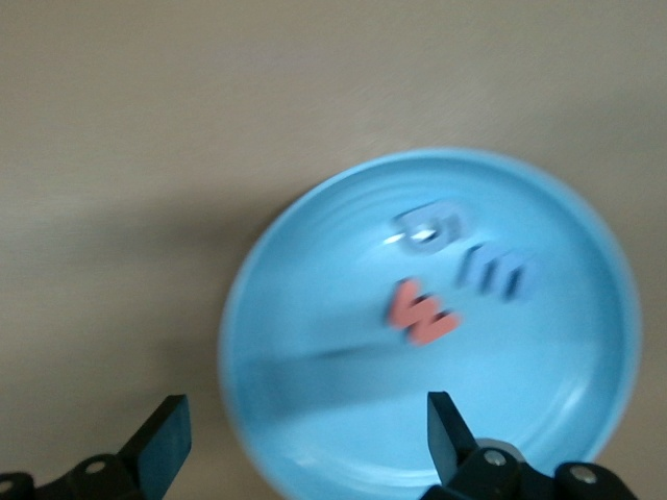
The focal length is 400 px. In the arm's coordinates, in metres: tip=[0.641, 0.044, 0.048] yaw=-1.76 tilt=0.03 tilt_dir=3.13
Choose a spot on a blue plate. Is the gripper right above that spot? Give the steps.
Blue plate: at (312, 311)
Where the gripper would land: (313, 352)
Error right in the image ≈ -0.001 m
Error up in the image ≈ 0.022 m
Image right, in the arm's axes = (cos(yaw), sin(yaw)) = (cos(-1.76), sin(-1.76)) = (-0.188, -0.982)
Image up, in the arm's axes = (-sin(yaw), cos(yaw)) = (0.982, -0.188)
Move = error right · image right + error up · image up = -0.001 · (-0.188, -0.982) + 0.022 · (0.982, -0.188) = (0.022, -0.003) m
New position = tip + move = (0.641, 0.044) + (0.022, -0.003) = (0.663, 0.041) m
Length of the move = √(0.022² + (-0.003)²) = 0.022 m
Lined up (within 0.02 m)? 0.022 ≥ 0.02, so no
